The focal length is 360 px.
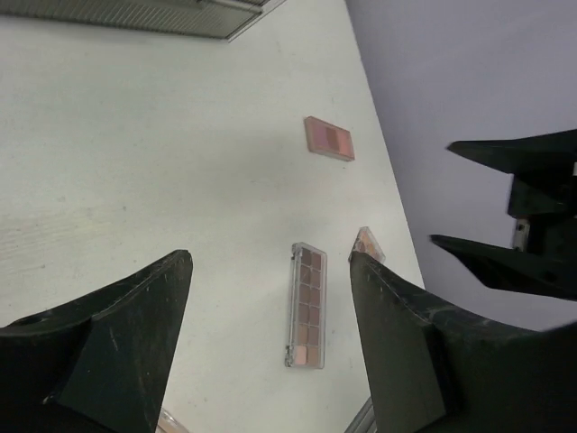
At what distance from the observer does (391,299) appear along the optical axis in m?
0.094

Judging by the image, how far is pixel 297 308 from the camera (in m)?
0.376

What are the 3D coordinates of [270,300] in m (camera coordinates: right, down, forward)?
(-0.011, 0.080, 0.352)

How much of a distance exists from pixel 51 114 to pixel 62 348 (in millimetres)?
219

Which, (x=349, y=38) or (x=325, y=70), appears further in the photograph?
(x=349, y=38)

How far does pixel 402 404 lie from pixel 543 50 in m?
0.704

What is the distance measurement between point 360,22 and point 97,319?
0.816 m

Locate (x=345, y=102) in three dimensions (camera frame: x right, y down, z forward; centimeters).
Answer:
(10.5, -19.2, 57.9)

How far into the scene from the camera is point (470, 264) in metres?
0.289

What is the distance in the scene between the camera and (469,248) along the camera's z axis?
0.266 m

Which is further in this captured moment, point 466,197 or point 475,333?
point 466,197

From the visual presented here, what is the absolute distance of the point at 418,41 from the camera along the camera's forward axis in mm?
677

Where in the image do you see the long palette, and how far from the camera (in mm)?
(307, 305), 391 mm

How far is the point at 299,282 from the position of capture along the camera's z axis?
388 millimetres

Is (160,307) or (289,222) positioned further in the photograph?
(289,222)

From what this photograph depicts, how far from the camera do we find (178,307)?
136 millimetres

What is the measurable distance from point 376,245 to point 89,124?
16.78 inches

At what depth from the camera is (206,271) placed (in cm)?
30.1
